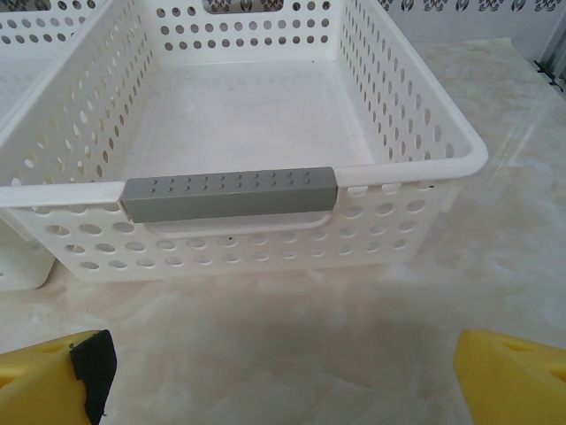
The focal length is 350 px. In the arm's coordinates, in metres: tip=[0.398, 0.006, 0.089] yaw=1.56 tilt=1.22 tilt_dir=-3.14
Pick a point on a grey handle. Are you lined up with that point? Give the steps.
Grey handle: at (263, 192)
Going straight down, the gripper lands at: (290, 423)
Error right in the picture ≈ -0.008 m
Error up in the picture ≈ 0.057 m
Picture right, in the arm's axes = (cos(yaw), sin(yaw)) = (cos(1.56), sin(1.56)) = (0.011, 1.000)
Picture up, in the arm's axes = (-sin(yaw), cos(yaw)) = (-1.000, 0.011)
Move = error right · picture right + error up · picture up = -0.008 · (0.011, 1.000) + 0.057 · (-1.000, 0.011) = (-0.057, -0.007) m
Goal = tip + move = (0.398, 0.006) + (-0.057, -0.007) = (0.341, -0.001) m
Length of the move = √((-0.057)² + (-0.007)²) = 0.057 m
Lined up (within 0.02 m)? 0.057 ≥ 0.02, so no
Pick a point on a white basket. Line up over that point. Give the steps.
White basket: at (311, 83)
Going straight down, the gripper lands at: (290, 423)
Error right in the picture ≈ 0.026 m
Error up in the picture ≈ 0.288 m
Picture right, in the arm's axes = (cos(yaw), sin(yaw)) = (cos(1.56), sin(1.56)) = (0.011, 1.000)
Picture up, in the arm's axes = (-sin(yaw), cos(yaw)) = (-1.000, 0.011)
Move = error right · picture right + error up · picture up = 0.026 · (0.011, 1.000) + 0.288 · (-1.000, 0.011) = (-0.288, 0.029) m
Goal = tip + move = (0.398, 0.006) + (-0.288, 0.029) = (0.110, 0.035) m
Length of the move = √((-0.288)² + 0.029²) = 0.289 m
Lined up to begin with (within 0.02 m)? 0.289 ≥ 0.02, so no
